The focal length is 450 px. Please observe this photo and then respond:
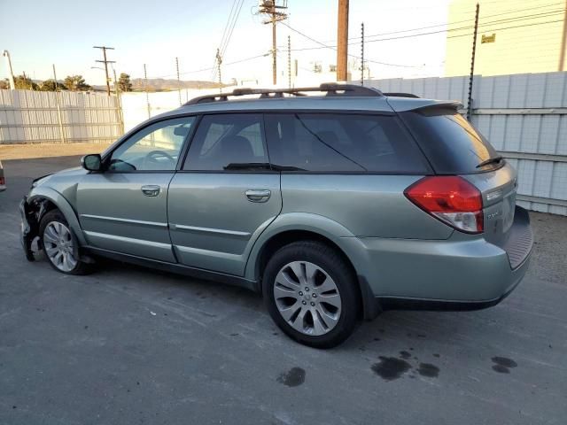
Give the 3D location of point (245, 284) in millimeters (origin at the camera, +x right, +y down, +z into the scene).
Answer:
(-300, 575, 3570)

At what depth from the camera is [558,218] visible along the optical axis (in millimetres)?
6758

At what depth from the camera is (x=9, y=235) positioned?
6.44 metres

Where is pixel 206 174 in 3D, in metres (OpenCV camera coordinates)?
(-0.62, -0.30, 3.61)

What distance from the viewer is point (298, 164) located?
127 inches

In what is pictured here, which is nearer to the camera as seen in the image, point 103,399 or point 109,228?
point 103,399

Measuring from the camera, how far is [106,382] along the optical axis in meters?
2.82

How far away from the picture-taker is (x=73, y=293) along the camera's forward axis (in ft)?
14.0

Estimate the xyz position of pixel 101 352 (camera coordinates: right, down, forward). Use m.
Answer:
(-1.29, 1.00, 3.19)

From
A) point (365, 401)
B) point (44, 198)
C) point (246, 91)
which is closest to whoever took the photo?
point (365, 401)

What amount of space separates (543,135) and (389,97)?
4.88 m

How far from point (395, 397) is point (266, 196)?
1.57 m

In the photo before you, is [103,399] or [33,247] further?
[33,247]

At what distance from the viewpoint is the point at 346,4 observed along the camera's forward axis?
10.9 m

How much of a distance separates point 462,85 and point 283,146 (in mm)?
5638

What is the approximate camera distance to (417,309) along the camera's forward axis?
2879mm

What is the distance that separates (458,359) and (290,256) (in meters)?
1.36

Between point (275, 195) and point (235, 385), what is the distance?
4.26 ft

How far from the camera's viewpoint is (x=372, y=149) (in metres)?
2.98

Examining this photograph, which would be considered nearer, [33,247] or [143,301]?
[143,301]

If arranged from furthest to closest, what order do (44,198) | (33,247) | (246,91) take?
(33,247) → (44,198) → (246,91)

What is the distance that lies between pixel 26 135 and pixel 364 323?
26081 millimetres

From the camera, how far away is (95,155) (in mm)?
4316
